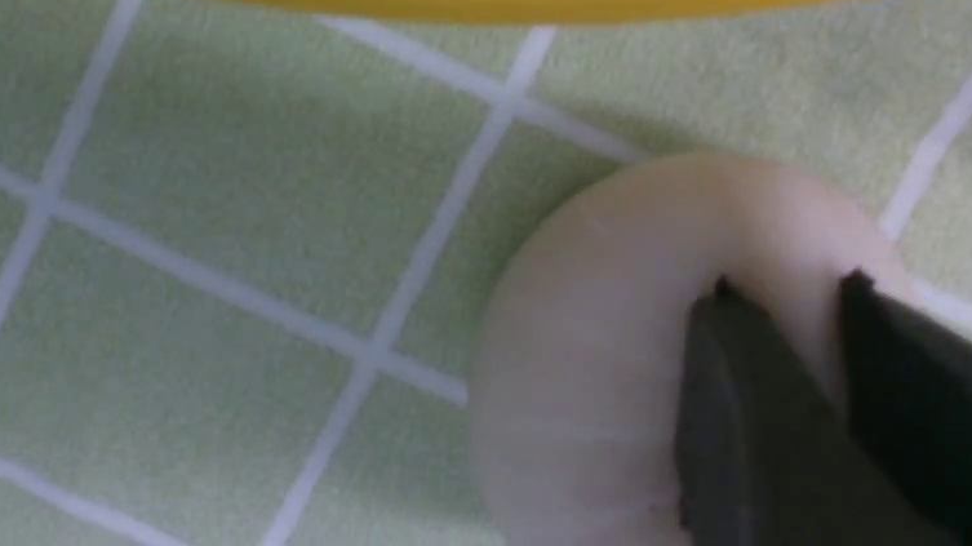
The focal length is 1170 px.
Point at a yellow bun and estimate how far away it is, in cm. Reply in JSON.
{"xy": [702, 216], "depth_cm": 13.0}
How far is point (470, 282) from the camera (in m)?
0.151
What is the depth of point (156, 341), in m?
0.157
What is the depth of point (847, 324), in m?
0.102
